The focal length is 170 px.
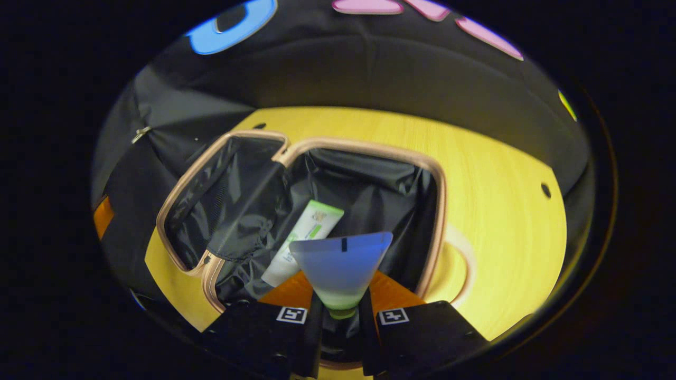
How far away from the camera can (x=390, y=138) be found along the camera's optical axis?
1.084 feet

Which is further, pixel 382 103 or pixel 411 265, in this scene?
pixel 382 103

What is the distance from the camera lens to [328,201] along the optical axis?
0.829 ft

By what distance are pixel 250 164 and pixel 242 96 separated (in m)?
0.342

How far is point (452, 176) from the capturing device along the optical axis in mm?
257

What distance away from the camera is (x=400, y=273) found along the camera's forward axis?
17.5 cm

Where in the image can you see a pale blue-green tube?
(340, 263)

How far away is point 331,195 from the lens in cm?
25.7

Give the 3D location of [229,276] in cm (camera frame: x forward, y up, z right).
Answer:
(16.8, -12.7, -15.0)

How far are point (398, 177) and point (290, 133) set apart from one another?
1.001 feet

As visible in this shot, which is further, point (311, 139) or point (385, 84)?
point (385, 84)

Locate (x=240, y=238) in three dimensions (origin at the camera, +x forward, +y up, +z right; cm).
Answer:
(18.1, -6.4, -12.5)

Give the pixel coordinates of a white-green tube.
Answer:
(304, 237)

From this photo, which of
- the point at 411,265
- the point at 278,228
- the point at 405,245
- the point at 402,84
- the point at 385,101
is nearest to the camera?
the point at 411,265

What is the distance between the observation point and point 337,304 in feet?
0.279

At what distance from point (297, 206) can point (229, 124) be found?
49.1 cm

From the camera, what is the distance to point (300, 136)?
375 mm

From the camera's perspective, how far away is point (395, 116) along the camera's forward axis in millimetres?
374

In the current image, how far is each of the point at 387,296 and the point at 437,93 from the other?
395 millimetres
